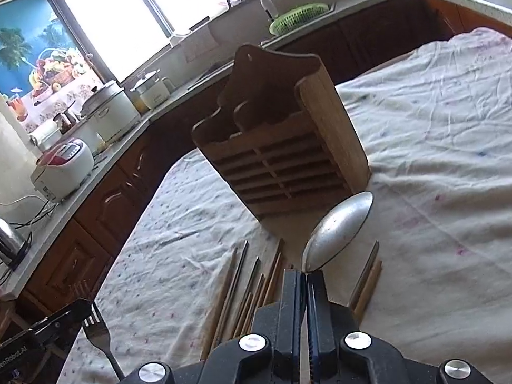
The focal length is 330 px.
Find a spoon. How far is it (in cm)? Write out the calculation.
Pixel: (337, 225)
Edges: (322, 218), (349, 243)
Size in pixels = √((349 − 322)² + (243 − 218)²) = 37 px
Actual size ≈ 1.4 cm
Depth = focal length × actual size / size in pixels = 330 × 1.4 / 37 = 12.5 cm
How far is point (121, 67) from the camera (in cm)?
210.3
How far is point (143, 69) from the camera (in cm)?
205.2
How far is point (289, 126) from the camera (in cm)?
28.0
